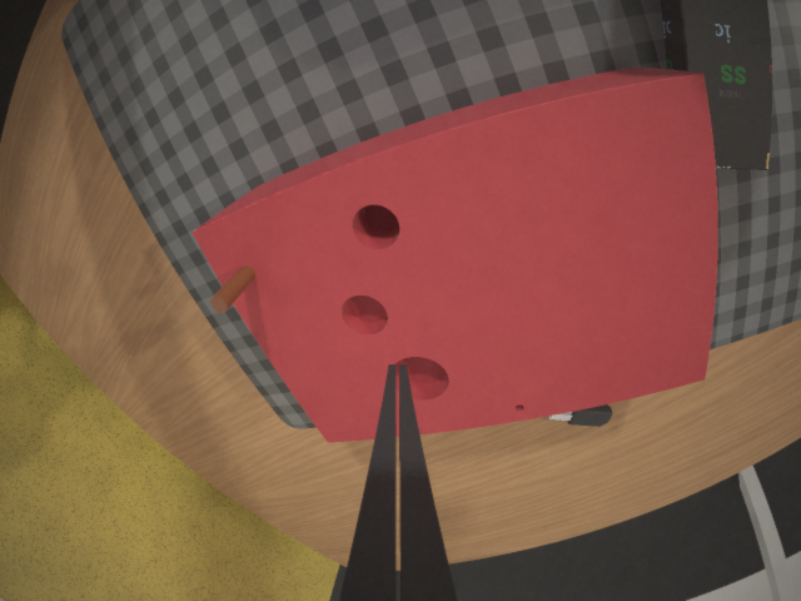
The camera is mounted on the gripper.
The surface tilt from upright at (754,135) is 90°.
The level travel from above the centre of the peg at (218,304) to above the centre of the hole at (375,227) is 2.4 in.
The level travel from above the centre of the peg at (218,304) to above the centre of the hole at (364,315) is 2.1 in.
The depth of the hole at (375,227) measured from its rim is 0.8 in.
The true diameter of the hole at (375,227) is 0.7 in.
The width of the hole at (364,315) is 0.8 in.
